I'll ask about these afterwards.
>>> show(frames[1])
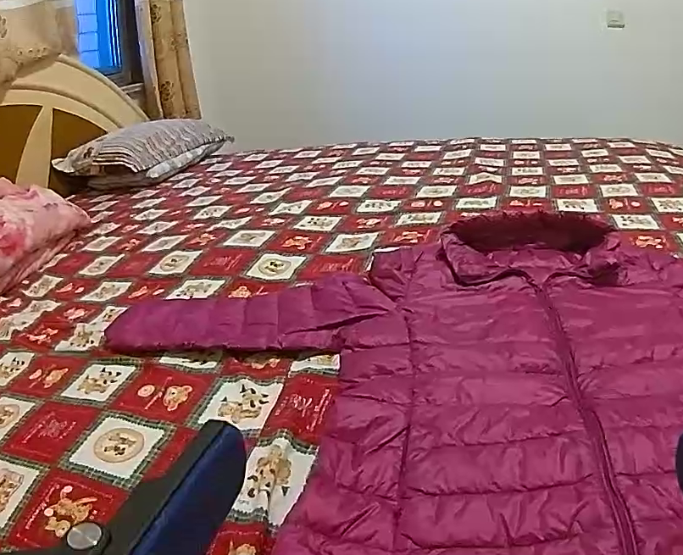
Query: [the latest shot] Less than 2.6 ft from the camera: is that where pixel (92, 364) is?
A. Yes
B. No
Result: A
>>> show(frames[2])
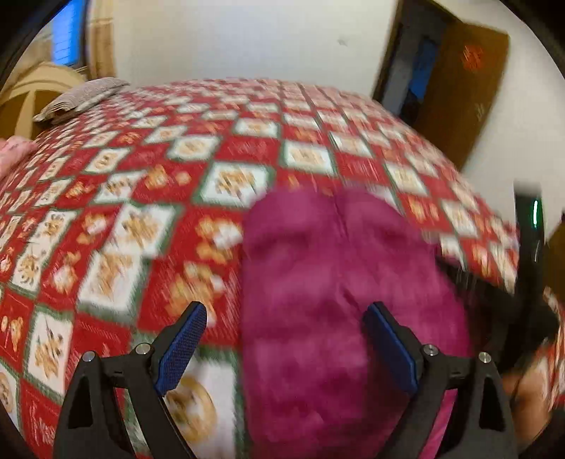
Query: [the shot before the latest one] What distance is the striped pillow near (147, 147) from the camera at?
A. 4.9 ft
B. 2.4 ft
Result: A
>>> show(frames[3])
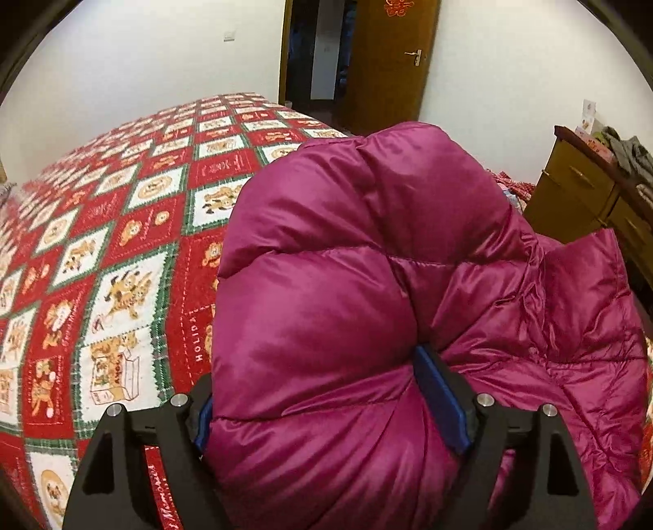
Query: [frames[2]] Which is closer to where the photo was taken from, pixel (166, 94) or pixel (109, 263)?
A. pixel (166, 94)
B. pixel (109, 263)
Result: B
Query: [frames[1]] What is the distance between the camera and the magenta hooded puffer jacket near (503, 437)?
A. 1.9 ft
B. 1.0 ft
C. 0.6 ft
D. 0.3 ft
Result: B
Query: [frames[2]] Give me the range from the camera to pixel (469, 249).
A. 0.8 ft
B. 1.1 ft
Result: A
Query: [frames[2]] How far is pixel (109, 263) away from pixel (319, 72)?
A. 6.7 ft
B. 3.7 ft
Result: A
